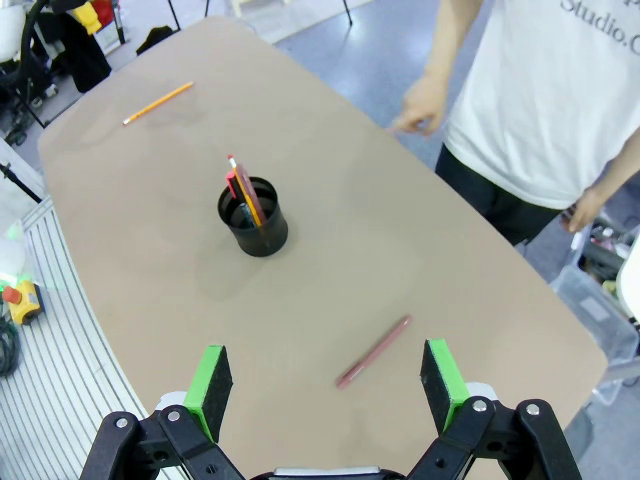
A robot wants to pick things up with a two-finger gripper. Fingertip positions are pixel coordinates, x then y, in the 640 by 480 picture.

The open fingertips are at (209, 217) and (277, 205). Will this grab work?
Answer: No

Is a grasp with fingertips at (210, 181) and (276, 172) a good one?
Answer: Yes

